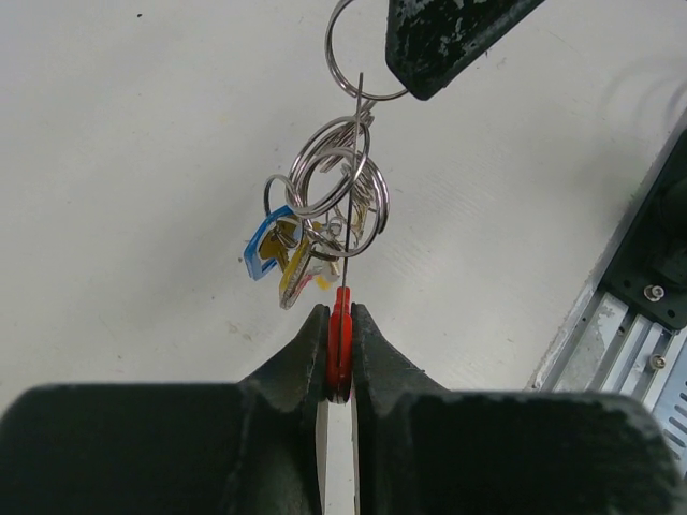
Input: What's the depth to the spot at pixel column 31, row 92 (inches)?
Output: 14.2 in
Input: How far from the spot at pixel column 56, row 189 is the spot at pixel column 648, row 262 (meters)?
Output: 0.486 m
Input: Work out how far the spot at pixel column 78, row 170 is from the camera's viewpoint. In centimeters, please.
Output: 34.1 cm
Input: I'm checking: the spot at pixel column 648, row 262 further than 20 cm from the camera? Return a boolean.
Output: True
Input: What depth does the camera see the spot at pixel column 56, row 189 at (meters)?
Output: 0.335 m
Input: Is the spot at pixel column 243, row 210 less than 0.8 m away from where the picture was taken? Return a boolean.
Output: True
